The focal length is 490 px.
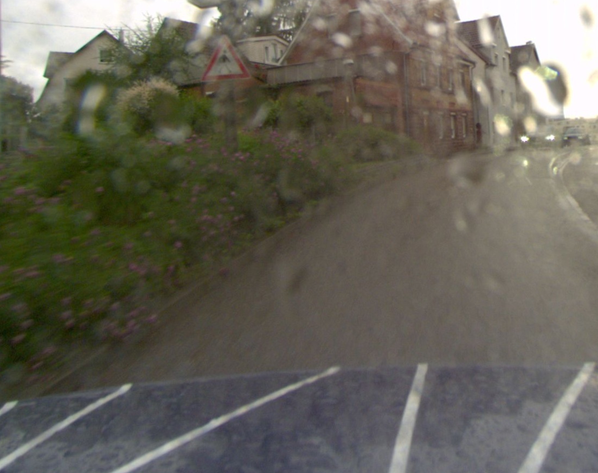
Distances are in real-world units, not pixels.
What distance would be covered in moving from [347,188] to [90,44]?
143 ft

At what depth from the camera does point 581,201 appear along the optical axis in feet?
28.0

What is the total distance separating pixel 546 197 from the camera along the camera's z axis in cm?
929

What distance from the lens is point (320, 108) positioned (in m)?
19.1

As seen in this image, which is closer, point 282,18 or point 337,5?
point 337,5

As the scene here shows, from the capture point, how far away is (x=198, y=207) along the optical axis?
5.64 m

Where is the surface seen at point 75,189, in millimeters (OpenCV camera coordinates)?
(-2150, -535, 5733)

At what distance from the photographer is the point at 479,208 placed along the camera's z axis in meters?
8.67

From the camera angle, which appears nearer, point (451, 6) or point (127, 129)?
point (127, 129)

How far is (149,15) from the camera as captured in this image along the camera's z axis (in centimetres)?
2690

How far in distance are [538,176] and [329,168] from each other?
21.4ft

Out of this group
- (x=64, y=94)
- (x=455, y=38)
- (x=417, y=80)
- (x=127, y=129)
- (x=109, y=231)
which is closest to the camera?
(x=109, y=231)

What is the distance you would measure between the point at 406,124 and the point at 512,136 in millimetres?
18415

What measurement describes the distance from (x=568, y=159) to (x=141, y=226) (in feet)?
56.8

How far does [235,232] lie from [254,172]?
1609mm

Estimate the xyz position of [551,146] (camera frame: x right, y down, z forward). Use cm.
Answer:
(1395, -456, 2484)

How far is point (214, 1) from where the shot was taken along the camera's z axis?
8076mm

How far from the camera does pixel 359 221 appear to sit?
8.28 metres

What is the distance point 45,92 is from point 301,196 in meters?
44.8

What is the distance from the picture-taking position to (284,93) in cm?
2228

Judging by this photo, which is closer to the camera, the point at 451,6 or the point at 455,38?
the point at 451,6

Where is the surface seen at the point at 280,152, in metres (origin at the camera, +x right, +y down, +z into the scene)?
(-0.22, -1.20, 7.42)

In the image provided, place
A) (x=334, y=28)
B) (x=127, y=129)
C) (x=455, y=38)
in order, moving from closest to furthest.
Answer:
(x=127, y=129) < (x=334, y=28) < (x=455, y=38)
